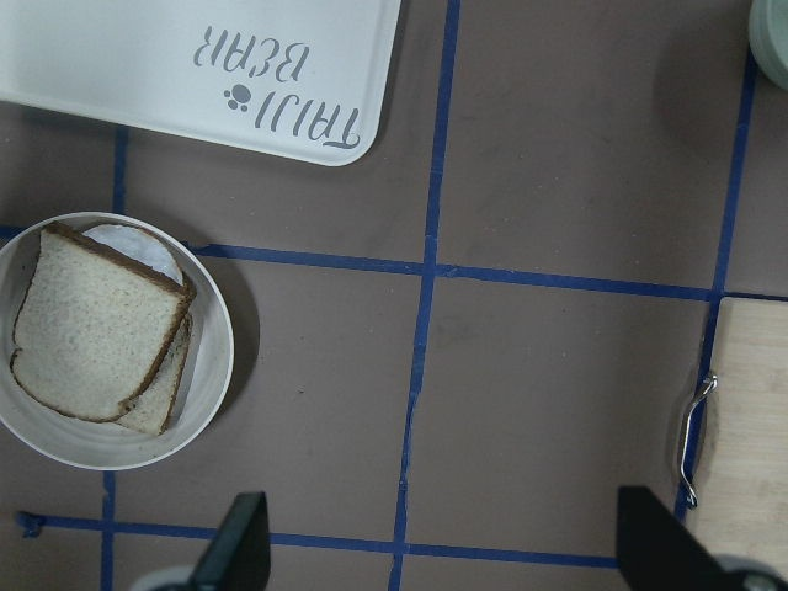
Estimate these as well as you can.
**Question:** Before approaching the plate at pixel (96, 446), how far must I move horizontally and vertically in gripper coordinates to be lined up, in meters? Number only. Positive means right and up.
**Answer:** -0.252, -0.095

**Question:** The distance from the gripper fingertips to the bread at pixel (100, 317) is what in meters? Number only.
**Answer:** 0.340

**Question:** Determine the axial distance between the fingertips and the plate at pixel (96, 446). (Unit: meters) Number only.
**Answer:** 0.286

